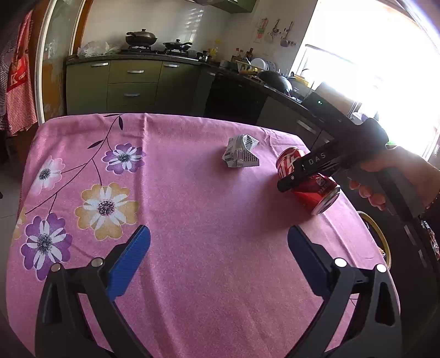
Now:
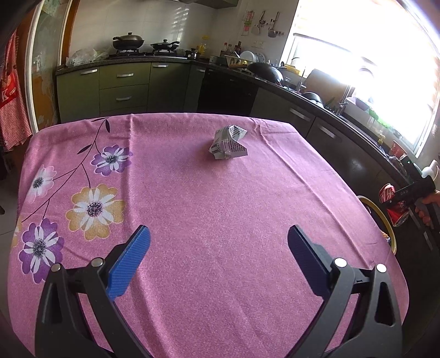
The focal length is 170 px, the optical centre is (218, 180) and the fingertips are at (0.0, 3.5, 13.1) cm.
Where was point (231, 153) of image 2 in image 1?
[243, 163]
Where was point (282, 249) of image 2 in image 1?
[287, 258]
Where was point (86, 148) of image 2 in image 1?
[97, 143]
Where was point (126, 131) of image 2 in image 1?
[139, 130]
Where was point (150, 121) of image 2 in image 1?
[164, 123]
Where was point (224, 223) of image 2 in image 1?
[235, 231]
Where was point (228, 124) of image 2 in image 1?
[241, 133]
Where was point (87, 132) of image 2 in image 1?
[99, 127]
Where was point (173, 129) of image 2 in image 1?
[186, 133]
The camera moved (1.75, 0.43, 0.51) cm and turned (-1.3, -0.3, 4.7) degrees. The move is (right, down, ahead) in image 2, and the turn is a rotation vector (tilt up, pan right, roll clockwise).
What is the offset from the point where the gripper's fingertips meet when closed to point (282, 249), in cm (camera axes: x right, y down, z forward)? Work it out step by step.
Match in image 1: (287, 258)
Lens distortion: too large to triangulate
Depth ≈ 16.3 cm
Right of the camera ≈ 6.8 cm
Down from the camera ≈ 7.4 cm
From the fingertips = (right, down, depth) - fingertips = (6.8, 7.4, 16.3) - (0.0, 3.5, 13.1) = (6.8, 3.9, 3.2) cm
Would closing now pinch that exact spot? no
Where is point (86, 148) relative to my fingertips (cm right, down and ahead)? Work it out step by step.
Match in image 1: (97, 143)
Lens distortion: too large to triangulate
Depth ≈ 20.0 cm
Right of the camera ≈ -20.5 cm
Down from the camera ≈ -5.0 cm
From the fingertips = (right, down, depth) - fingertips = (-20.5, -5.0, 20.0) - (0.0, 3.5, 13.1) = (-20.5, -8.5, 6.9) cm
Would closing now pinch that exact spot? no
